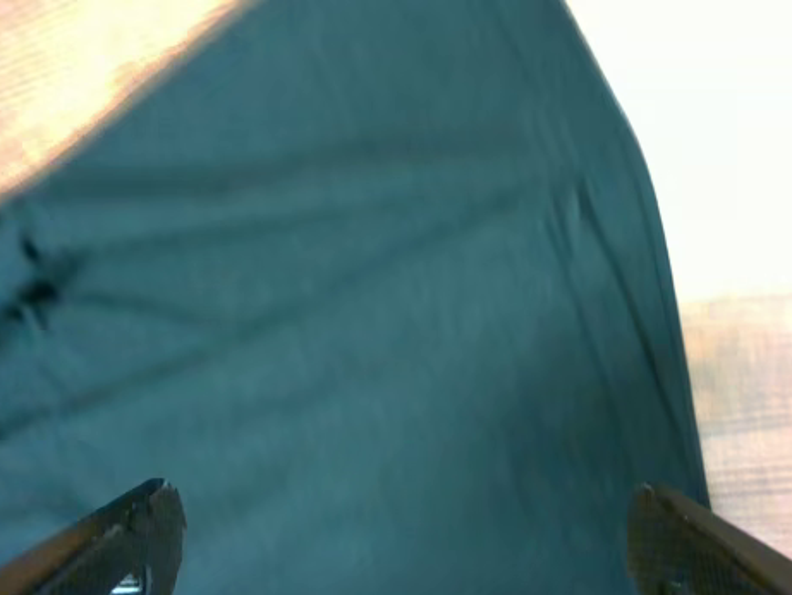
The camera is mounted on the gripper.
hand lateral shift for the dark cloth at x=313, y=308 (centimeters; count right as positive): -4.1
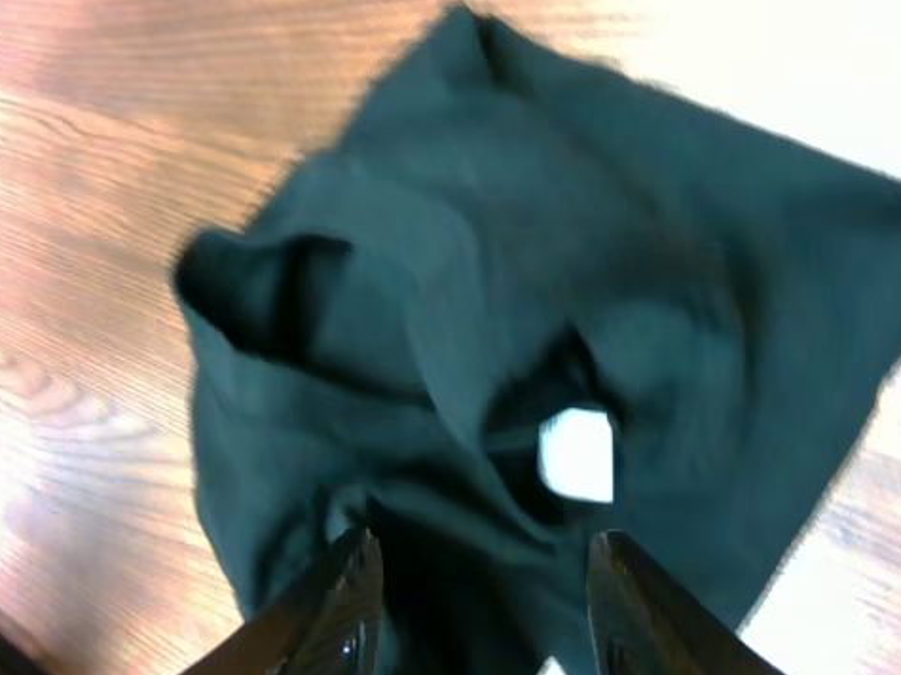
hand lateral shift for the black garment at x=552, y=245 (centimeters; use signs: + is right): 2.0
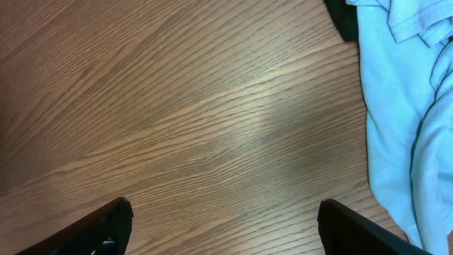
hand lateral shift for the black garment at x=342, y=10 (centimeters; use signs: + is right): 12.6
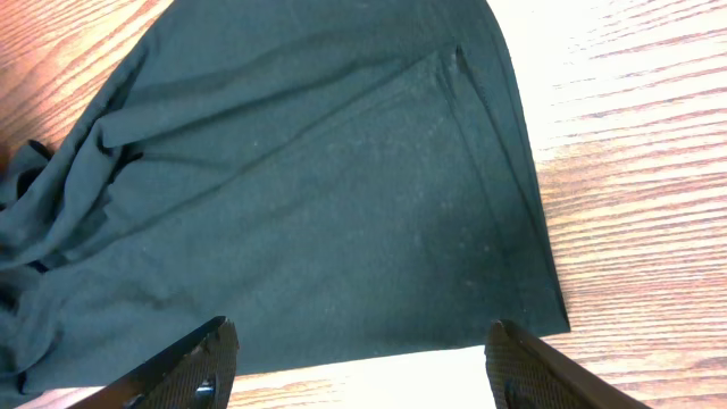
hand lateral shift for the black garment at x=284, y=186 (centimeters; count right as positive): -5.3
